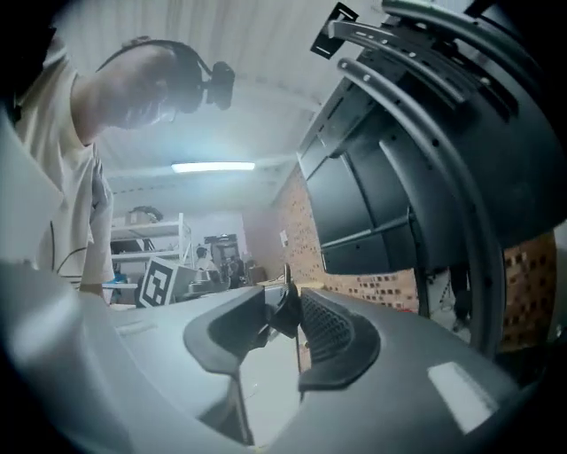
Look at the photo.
Work out how much farther the spot at pixel (252, 182) lies from the camera than the spot at pixel (391, 286) does. In feet, please. Digits only. 6.4
Give me the range from the camera to the spot at pixel (395, 269). In feet, please. Digits only. 0.8
Does the spot at pixel (381, 295) lie farther from the camera than the spot at pixel (309, 218)? nope
What's the depth to the spot at pixel (309, 115) (feet)? Digits only. 5.2
